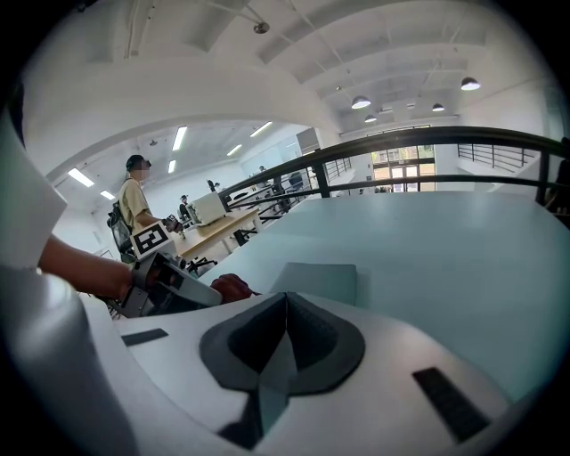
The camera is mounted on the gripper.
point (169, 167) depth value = 378 centimeters
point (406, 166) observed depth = 434 centimeters
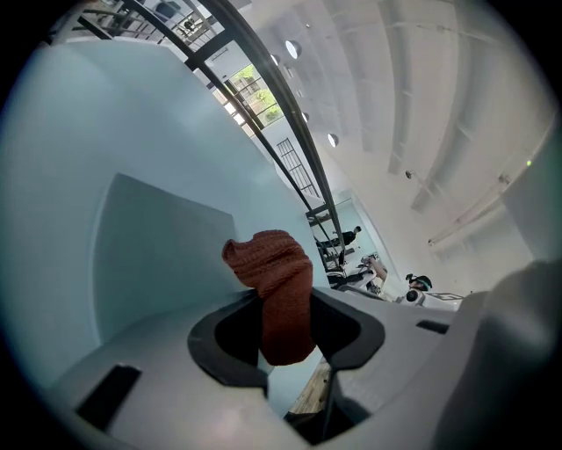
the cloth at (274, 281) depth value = 8 centimeters
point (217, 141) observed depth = 26 centimeters
